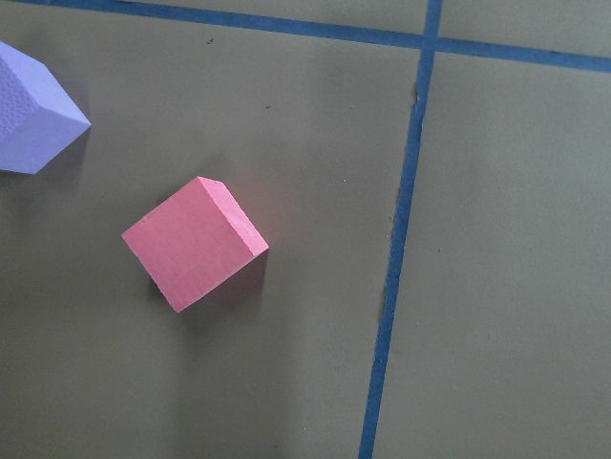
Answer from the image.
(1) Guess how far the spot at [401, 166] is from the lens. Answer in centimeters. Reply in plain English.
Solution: In this image, the depth of the spot at [401, 166] is roughly 31.2cm.
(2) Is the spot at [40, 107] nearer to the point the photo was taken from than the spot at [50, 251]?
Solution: yes
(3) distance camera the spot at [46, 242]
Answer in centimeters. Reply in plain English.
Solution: The distance from the camera to the spot at [46, 242] is 32.5cm.
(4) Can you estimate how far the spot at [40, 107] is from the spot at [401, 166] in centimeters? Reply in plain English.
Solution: distance from the spot at [401, 166] to the spot at [40, 107] is roughly 23.3cm
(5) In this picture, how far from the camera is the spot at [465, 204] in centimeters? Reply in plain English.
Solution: The spot at [465, 204] lies at roughly 31.0cm from the camera.
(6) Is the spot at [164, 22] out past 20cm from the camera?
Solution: yes
